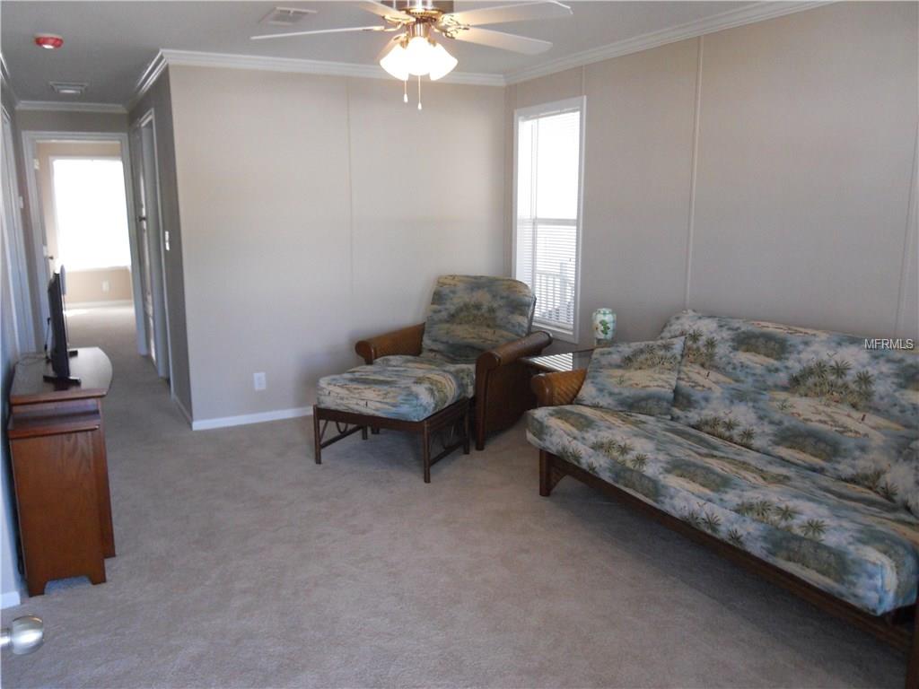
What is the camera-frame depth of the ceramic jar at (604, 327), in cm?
453.7
